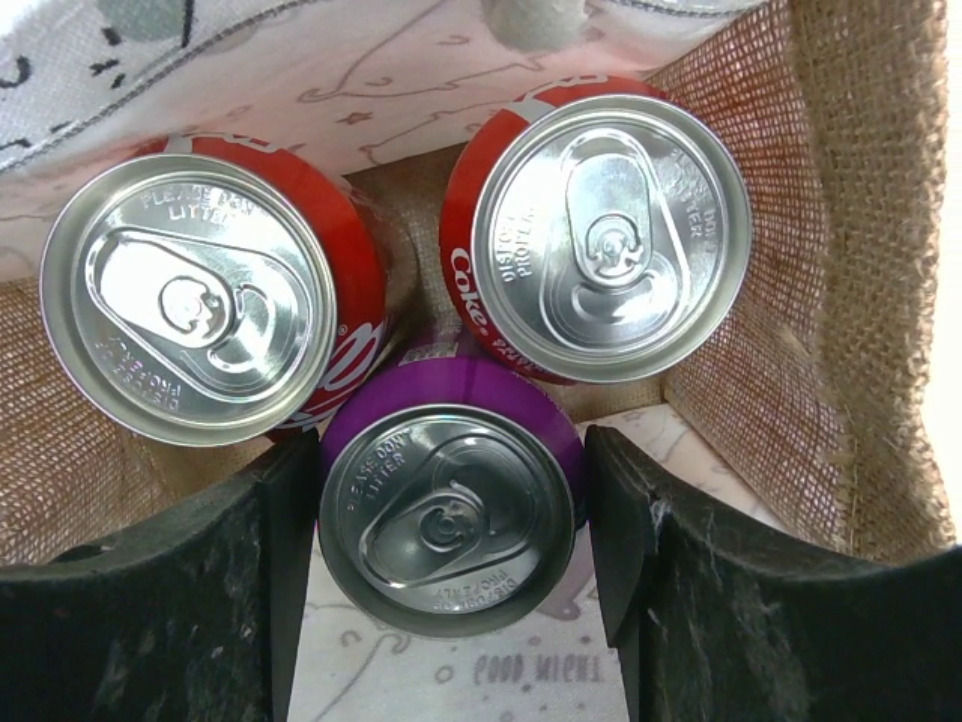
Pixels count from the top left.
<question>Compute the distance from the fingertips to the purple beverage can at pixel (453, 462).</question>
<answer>2.5 cm</answer>
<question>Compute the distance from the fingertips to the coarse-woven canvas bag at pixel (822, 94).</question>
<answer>10.3 cm</answer>
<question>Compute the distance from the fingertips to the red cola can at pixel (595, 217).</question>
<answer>6.6 cm</answer>
